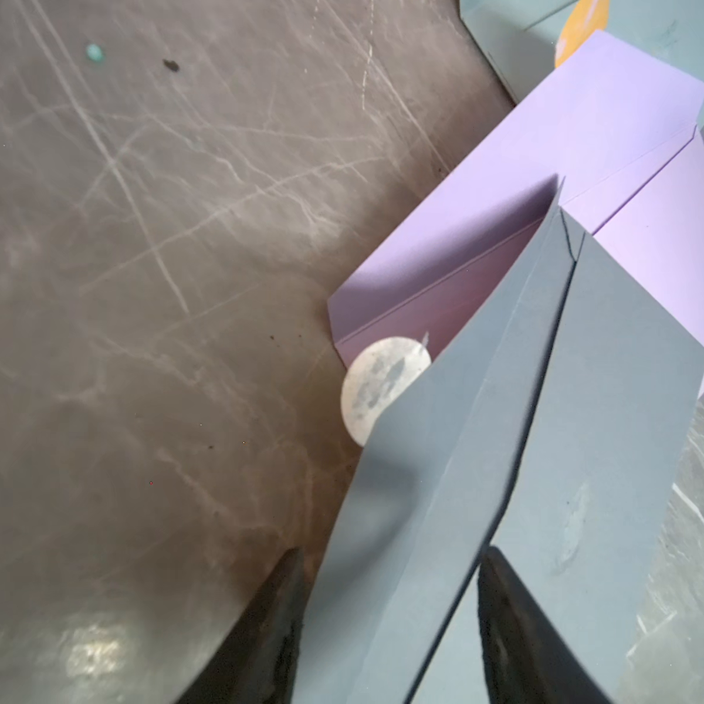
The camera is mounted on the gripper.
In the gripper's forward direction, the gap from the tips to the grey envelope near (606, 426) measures 74 millimetres.
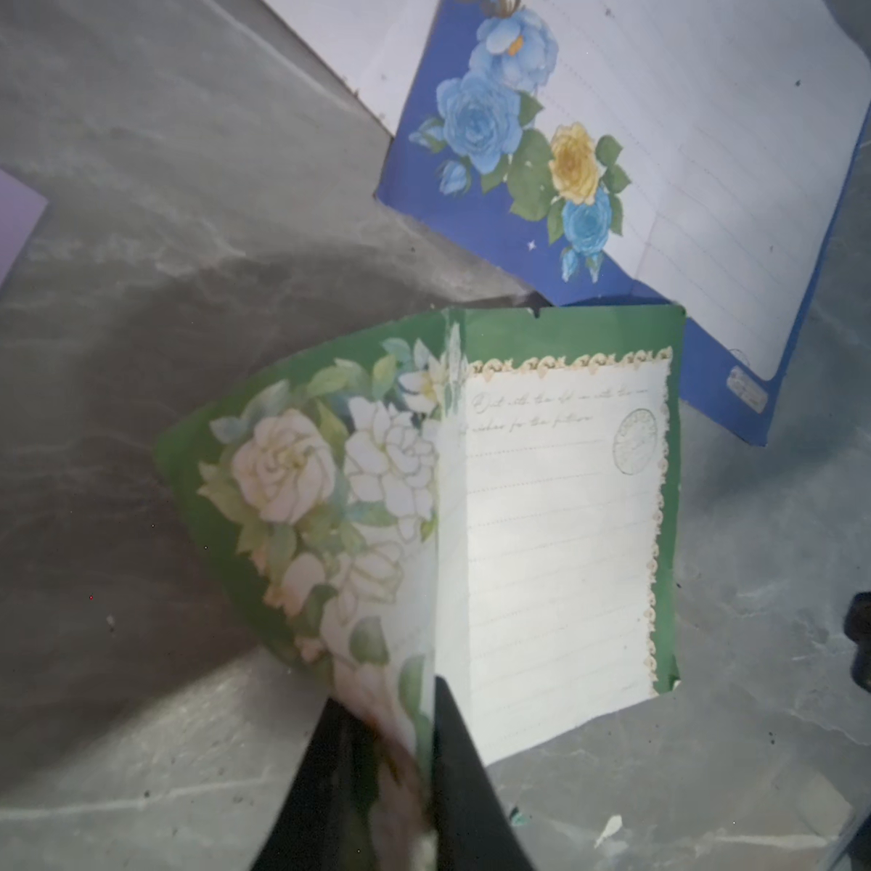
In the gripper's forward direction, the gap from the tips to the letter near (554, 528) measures 54 millimetres.
